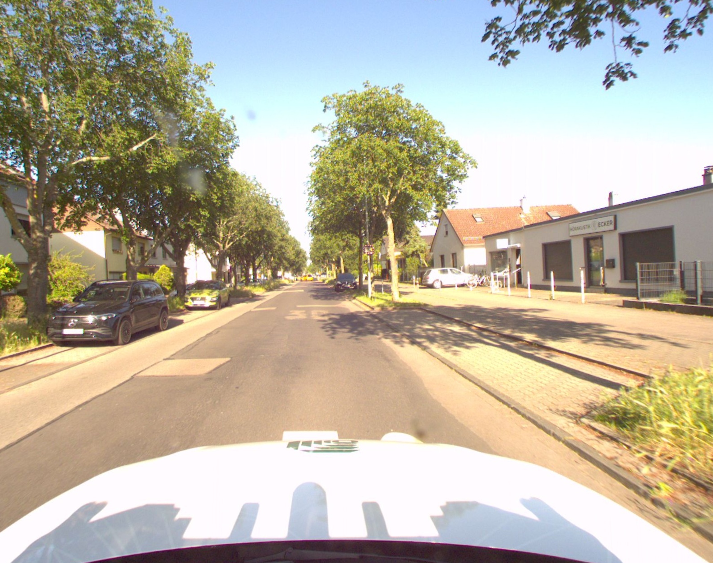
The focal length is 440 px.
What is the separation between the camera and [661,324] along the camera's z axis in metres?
10.4

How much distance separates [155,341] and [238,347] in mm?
3162

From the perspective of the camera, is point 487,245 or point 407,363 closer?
point 407,363

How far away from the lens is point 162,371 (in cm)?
714

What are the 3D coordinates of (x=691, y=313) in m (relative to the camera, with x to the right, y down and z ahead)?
(8.17, 0.75, 11.63)

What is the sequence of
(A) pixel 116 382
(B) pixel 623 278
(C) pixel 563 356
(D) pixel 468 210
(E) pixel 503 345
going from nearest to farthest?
(A) pixel 116 382 → (C) pixel 563 356 → (E) pixel 503 345 → (B) pixel 623 278 → (D) pixel 468 210

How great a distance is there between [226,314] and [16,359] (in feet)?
31.5

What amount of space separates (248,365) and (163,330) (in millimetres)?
7740

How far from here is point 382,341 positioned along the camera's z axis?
10191 mm

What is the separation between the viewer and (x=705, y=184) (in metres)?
14.4

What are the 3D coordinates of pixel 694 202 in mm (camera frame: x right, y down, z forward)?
(10617, -2481, 14896)

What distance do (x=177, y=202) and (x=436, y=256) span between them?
92.0 feet

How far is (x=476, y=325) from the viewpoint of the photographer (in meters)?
11.8

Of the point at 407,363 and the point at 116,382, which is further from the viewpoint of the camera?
the point at 407,363

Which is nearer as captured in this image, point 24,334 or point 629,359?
point 629,359

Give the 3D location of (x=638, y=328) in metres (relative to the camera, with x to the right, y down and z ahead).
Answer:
(5.95, 0.99, 9.96)

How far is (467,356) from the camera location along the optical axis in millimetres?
8049

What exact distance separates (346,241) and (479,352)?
4612 cm

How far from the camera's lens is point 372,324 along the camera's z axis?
13580 mm

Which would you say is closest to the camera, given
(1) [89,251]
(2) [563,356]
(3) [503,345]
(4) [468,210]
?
(2) [563,356]

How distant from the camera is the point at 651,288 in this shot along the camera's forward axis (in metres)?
16.9

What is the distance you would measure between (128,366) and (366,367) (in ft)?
14.5

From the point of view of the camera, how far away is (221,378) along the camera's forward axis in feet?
21.0
